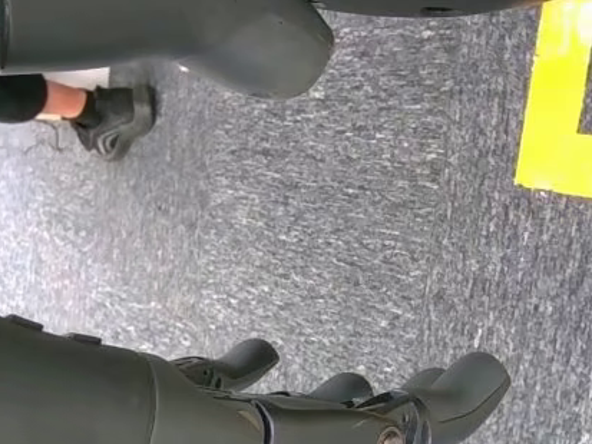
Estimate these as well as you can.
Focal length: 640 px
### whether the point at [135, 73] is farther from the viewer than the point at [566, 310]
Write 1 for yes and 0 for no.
1

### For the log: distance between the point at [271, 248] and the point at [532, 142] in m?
0.305

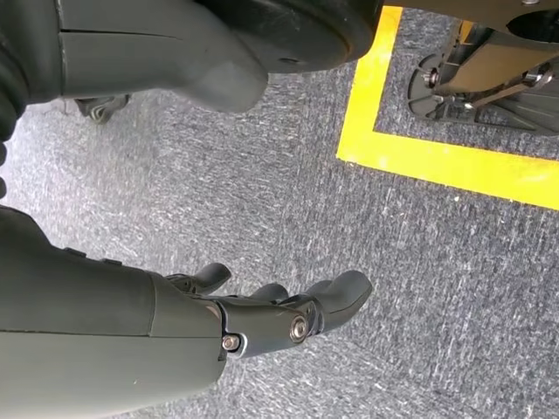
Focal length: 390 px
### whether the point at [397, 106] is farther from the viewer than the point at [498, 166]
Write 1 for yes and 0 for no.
1

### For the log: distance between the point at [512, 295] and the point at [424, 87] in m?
0.230

